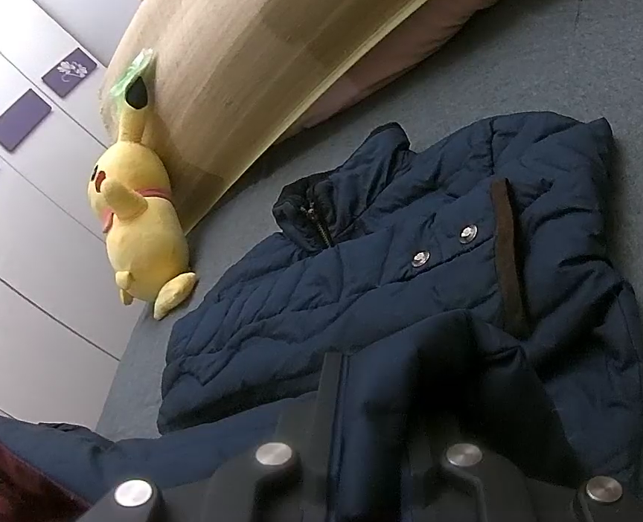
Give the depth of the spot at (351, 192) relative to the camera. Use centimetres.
It's about 46.0 cm away.
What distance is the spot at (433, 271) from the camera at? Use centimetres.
About 29.9 cm from the camera.
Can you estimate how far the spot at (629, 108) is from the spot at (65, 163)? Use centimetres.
Around 183.8 cm.
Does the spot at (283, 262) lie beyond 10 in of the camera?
Yes
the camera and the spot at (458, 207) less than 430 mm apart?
Yes
